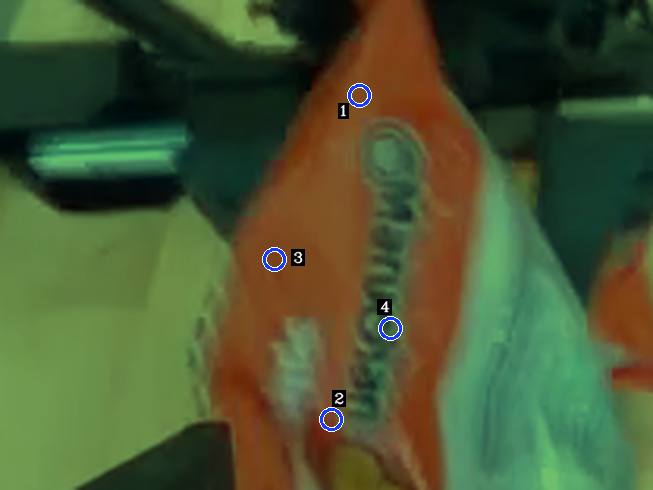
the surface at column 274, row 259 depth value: 12.3 cm
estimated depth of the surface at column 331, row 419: 11.6 cm
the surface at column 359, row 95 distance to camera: 12.2 cm
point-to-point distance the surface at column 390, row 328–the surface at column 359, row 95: 2.8 cm
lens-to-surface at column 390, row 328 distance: 11.6 cm
